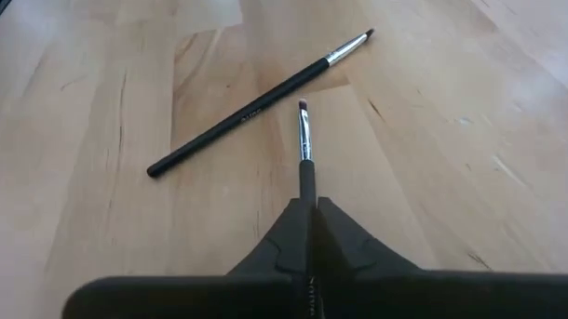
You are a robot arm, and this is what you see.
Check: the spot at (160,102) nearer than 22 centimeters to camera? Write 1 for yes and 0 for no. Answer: 1
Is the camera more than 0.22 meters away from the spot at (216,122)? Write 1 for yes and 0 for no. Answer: 0
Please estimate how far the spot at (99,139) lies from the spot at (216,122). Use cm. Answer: Approx. 5.1 centimeters.
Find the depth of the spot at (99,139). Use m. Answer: Approx. 0.126 meters.
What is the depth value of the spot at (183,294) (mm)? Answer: Approx. 34 millimeters.
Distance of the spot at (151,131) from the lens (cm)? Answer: Approx. 12.6 centimeters.
